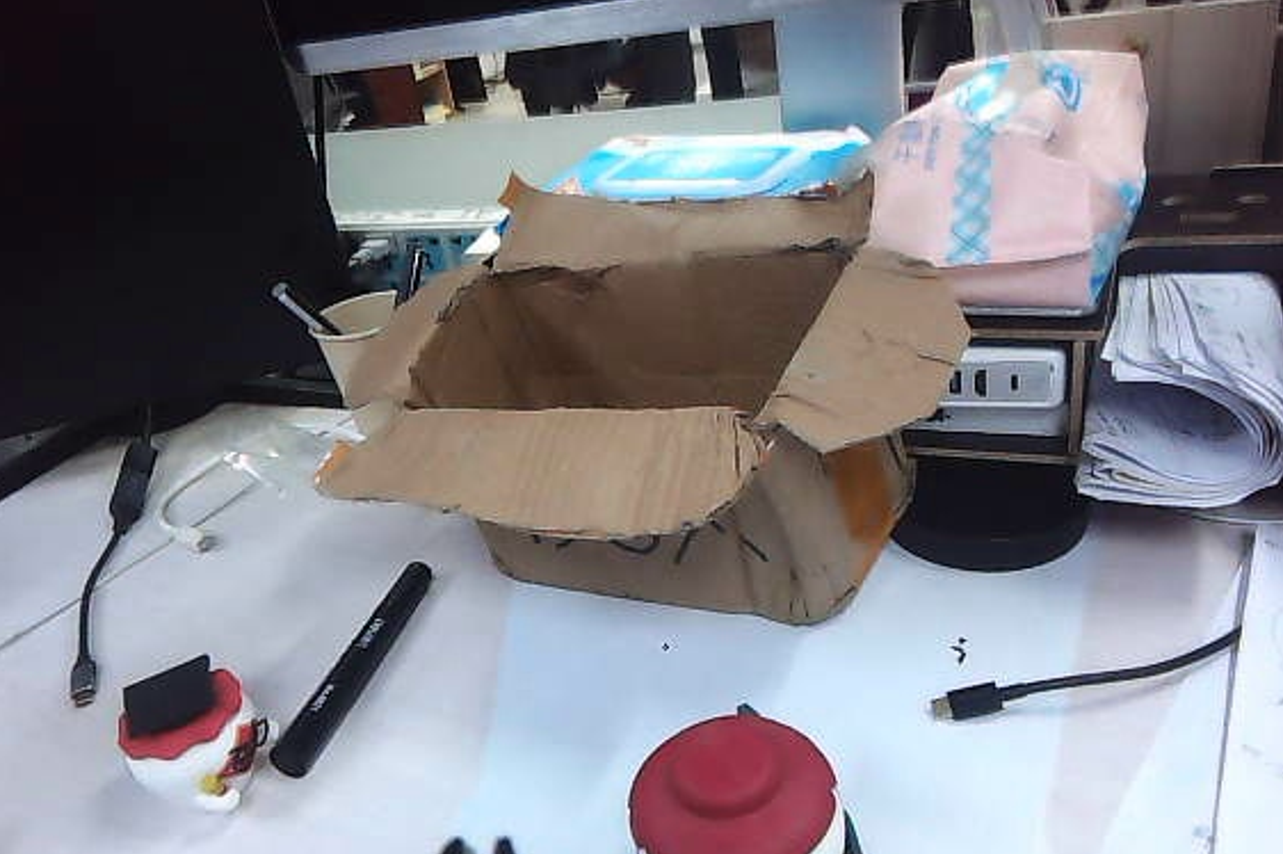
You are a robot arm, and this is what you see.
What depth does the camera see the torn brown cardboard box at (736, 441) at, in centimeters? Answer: 39 cm
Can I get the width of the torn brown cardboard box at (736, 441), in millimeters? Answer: 198 mm
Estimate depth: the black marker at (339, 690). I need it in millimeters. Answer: 482 mm
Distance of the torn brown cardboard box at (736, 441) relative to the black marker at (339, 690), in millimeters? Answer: 227 mm
